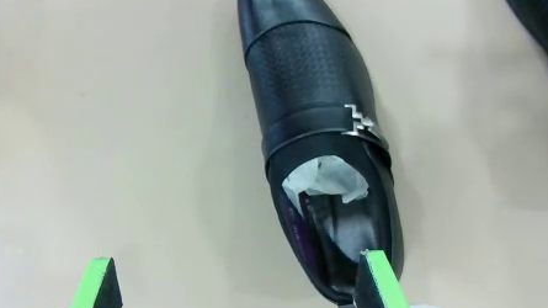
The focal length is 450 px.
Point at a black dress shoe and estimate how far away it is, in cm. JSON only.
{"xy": [323, 143], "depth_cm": 26.9}
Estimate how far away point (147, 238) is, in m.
0.413
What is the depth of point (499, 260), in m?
0.314
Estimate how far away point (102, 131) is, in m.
0.425
